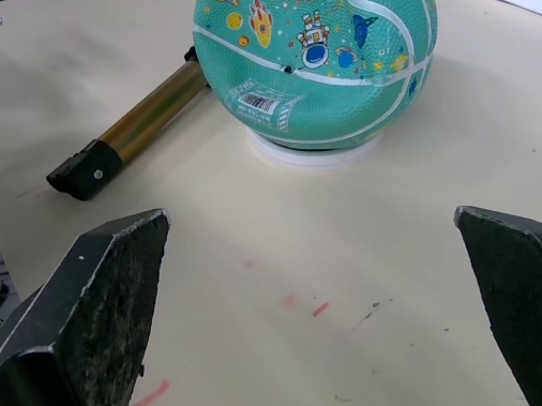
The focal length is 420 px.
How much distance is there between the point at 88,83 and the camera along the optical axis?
45.3cm

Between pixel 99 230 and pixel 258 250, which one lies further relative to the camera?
pixel 258 250

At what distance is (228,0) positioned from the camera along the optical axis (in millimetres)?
298

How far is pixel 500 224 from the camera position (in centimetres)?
8.3

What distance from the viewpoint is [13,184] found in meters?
0.35

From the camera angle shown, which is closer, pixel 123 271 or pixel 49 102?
pixel 123 271

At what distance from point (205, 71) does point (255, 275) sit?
153 mm

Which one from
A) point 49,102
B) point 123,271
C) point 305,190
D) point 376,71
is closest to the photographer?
point 123,271

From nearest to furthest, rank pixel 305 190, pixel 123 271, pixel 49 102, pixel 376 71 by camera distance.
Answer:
1. pixel 123 271
2. pixel 376 71
3. pixel 305 190
4. pixel 49 102

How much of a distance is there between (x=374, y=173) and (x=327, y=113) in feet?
0.29

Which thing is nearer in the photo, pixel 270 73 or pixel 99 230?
pixel 99 230

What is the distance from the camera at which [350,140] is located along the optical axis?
0.892 feet

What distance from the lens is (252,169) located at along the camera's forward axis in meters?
0.34

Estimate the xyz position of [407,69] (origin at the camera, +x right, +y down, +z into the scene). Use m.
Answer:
(0.081, -0.080, 0.248)

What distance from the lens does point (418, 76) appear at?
0.860ft

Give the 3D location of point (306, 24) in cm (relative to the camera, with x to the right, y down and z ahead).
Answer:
(2.4, -11.8, 27.7)

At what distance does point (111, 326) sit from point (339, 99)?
0.22 meters

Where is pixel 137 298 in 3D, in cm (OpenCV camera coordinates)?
(-2.6, 1.8, 8.1)

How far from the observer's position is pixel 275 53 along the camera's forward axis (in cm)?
29.4

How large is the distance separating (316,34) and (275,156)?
0.10 metres

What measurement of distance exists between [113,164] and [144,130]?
0.04 meters

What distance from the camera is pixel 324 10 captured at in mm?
265

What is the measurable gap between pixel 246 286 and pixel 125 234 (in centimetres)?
19.4
